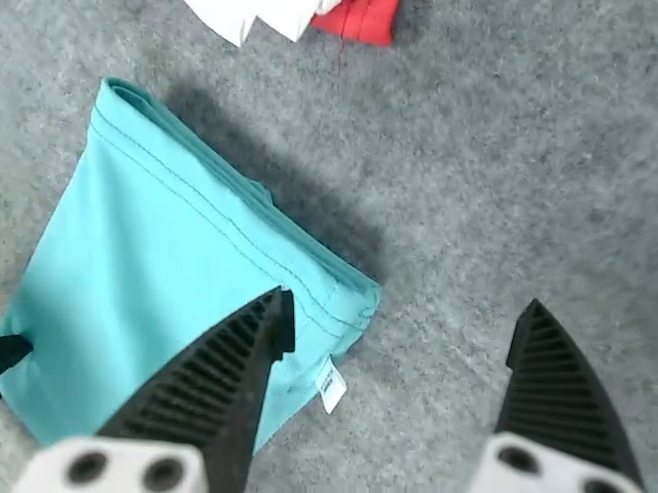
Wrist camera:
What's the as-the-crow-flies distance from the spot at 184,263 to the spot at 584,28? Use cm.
~17.3 centimeters
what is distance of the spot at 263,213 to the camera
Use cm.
Maybe 17.4 centimeters.
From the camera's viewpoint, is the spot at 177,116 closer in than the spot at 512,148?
no
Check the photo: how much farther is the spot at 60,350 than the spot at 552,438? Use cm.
About 13.9 centimeters further away.
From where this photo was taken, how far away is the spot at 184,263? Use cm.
About 19.2 centimeters.
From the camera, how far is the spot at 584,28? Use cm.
16.4 centimeters from the camera.
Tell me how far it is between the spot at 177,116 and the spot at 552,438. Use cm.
I get 18.8 centimeters.
